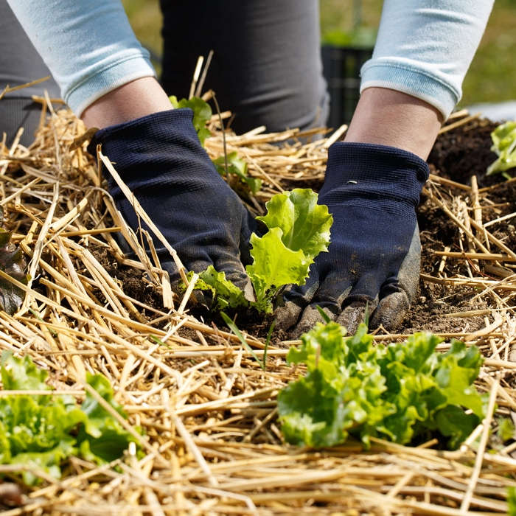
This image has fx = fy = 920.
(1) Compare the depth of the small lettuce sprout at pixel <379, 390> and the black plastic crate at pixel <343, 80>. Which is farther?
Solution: The black plastic crate
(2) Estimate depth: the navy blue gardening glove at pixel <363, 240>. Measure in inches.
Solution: 31.8 in
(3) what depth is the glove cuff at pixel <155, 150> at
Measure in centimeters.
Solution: 84.2 cm
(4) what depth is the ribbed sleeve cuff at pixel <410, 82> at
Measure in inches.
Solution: 32.8 in
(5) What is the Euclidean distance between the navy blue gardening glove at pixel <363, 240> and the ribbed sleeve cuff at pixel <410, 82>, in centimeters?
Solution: 15.2 cm
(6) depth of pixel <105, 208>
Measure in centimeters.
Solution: 89.3 cm
